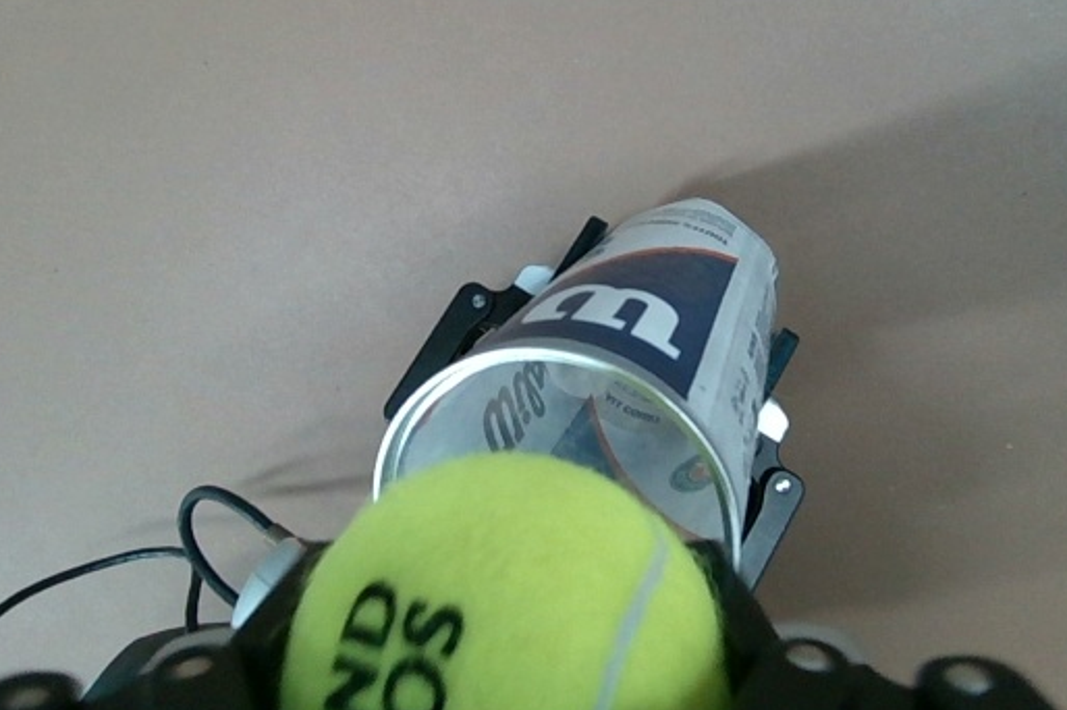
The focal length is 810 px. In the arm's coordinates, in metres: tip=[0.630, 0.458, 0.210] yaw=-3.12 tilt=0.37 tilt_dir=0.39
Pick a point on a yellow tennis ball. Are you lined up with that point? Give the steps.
Yellow tennis ball: at (507, 615)
Spot straight below the gripper: (577, 477)
Error right in the picture ≈ 0.020 m (as if seen from straight overhead; perspective puts the point's pixel left of the landing spot)
Error up in the picture ≈ 0.027 m (as if seen from straight overhead; perspective puts the point's pixel below the landing spot)
Picture right, in the arm's axes = (cos(yaw), sin(yaw)) = (cos(-3.12), sin(-3.12)) = (-1.000, -0.022)
Picture up, in the arm's axes = (-sin(yaw), cos(yaw)) = (0.022, -1.000)
Move = error right × picture right + error up × picture up = 0.020 × (-1.000, -0.022) + 0.027 × (0.022, -1.000) = (-0.019, -0.027) m
Target = tip + move = (0.630, 0.458) + (-0.019, -0.027) = (0.611, 0.431) m
Distance to move = √((-0.019)² + (-0.027)²) = 0.033 m
Lined up (within 0.02 m)? 0.033 ≥ 0.02, so no
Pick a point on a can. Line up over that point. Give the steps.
Can: at (627, 374)
Spot straight below the gripper: (577, 477)
Error right in the picture ≈ 0.022 m
Error up in the picture ≈ 0.042 m
Picture right, in the arm's axes = (cos(yaw), sin(yaw)) = (cos(-3.12), sin(-3.12)) = (-1.000, -0.022)
Picture up, in the arm's axes = (-sin(yaw), cos(yaw)) = (0.022, -1.000)
Move = error right × picture right + error up × picture up = 0.022 × (-1.000, -0.022) + 0.042 × (0.022, -1.000) = (-0.021, -0.042) m
Target = tip + move = (0.630, 0.458) + (-0.021, -0.042) = (0.609, 0.416) m
Distance to move = √((-0.021)² + (-0.042)²) = 0.047 m
Lined up before the move (within 0.02 m)? 0.047 ≥ 0.02, so no
